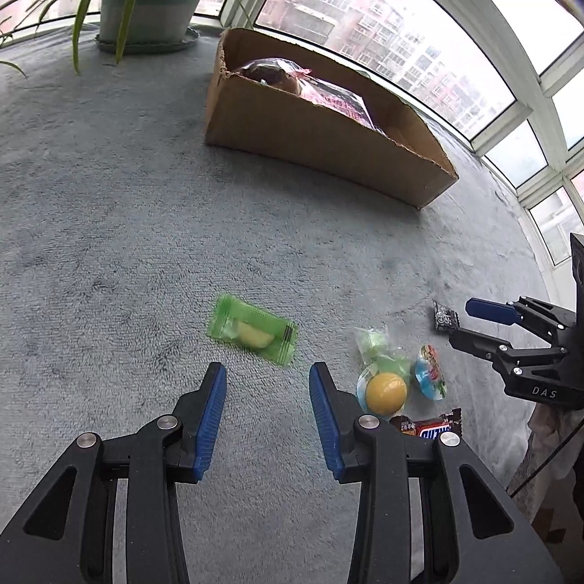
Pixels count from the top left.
[INFO] width of the green packet in scene: 0.02 m
[INFO] lens-to-cardboard box distance: 0.16 m
[INFO] the green packet tip-to-tip length: 0.05 m
